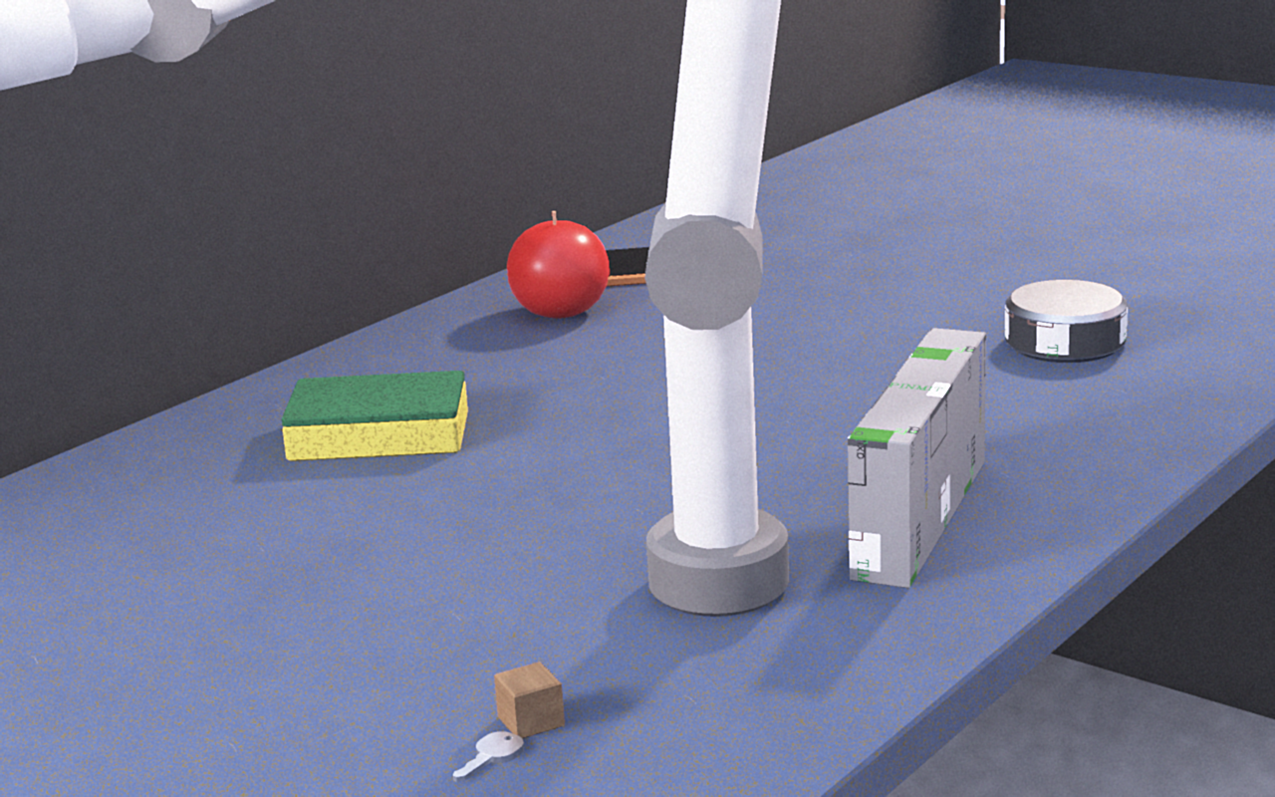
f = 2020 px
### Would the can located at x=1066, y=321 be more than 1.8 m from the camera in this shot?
No.

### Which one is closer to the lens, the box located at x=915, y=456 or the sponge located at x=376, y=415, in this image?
It looks like the box is nearer.

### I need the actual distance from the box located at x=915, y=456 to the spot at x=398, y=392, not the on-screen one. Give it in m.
Estimated: 0.40 m.

